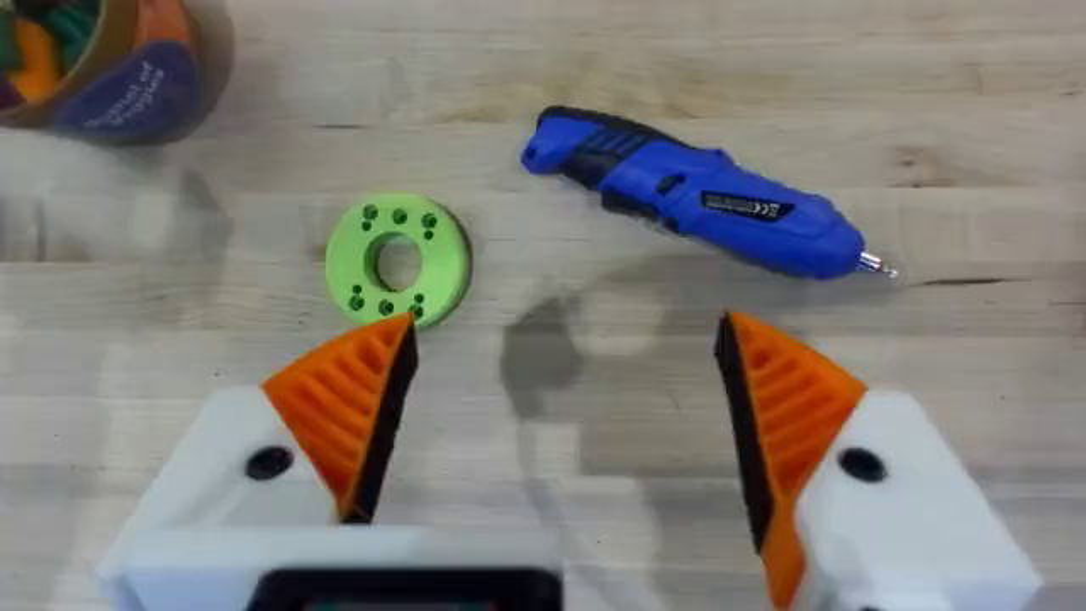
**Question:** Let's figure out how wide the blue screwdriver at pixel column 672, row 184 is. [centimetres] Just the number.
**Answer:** 5

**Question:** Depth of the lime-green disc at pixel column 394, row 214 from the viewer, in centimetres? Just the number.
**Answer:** 39

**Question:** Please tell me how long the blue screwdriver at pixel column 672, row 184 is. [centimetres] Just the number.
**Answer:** 23

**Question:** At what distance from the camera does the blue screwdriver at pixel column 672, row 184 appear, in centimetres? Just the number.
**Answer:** 35

